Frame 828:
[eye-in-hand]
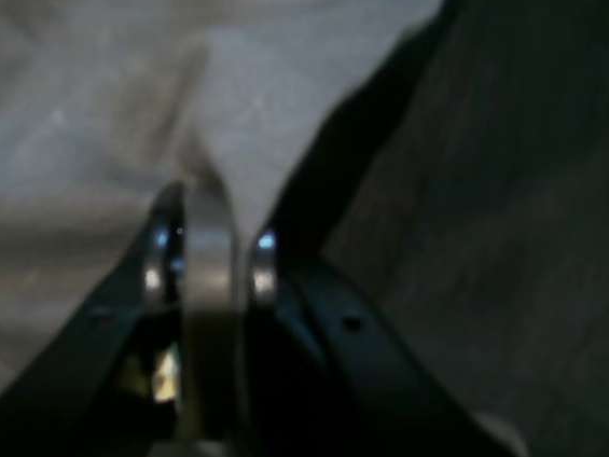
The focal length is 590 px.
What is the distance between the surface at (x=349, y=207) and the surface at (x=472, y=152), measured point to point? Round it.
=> 4 centimeters
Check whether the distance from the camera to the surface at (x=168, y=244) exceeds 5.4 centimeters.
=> yes
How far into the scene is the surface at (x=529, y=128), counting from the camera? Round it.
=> 17 centimeters
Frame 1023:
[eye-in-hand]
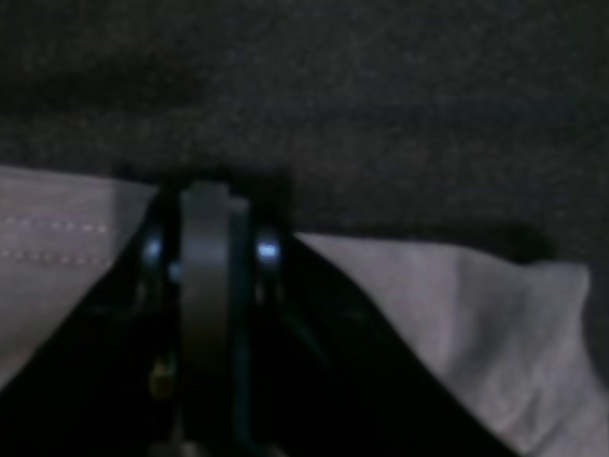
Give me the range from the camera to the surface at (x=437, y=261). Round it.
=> 13 centimeters
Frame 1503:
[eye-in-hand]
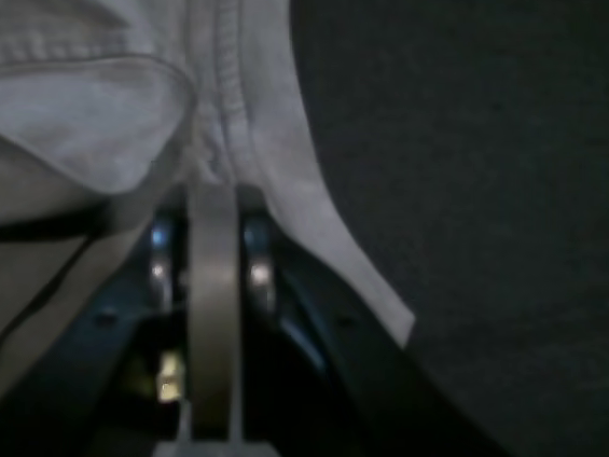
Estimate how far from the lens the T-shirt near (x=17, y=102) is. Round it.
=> 18 centimeters
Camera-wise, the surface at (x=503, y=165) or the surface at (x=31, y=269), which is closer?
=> the surface at (x=31, y=269)
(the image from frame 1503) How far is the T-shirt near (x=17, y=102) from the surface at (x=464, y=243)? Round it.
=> 16 centimeters
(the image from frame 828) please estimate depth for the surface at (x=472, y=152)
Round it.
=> 17 centimeters
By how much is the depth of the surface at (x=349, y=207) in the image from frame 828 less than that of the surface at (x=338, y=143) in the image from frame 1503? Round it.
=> 4 centimeters
